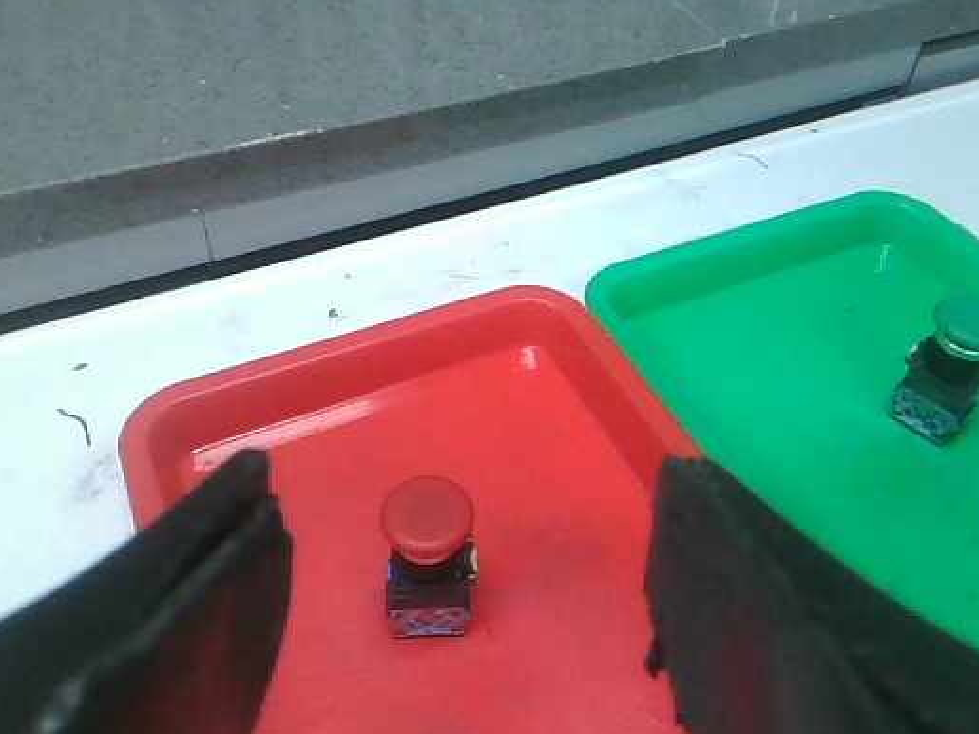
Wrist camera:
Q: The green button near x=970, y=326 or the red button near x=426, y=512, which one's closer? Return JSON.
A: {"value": "red button"}
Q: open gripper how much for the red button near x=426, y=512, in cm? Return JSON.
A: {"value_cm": 3.6}
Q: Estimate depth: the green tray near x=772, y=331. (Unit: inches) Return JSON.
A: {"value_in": 22.5}
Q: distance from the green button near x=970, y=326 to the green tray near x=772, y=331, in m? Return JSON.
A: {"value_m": 0.116}
